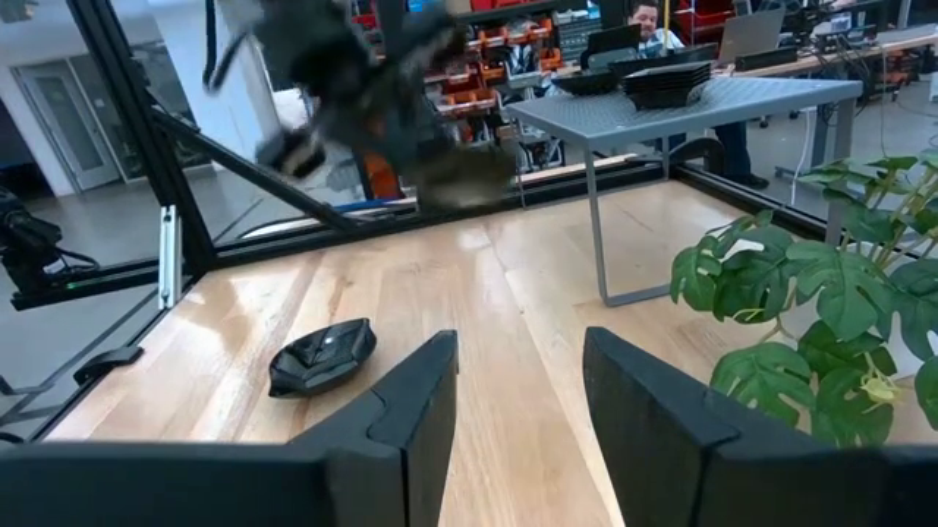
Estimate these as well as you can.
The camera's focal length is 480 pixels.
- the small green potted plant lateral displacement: Right: 172 mm
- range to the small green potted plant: 227 mm
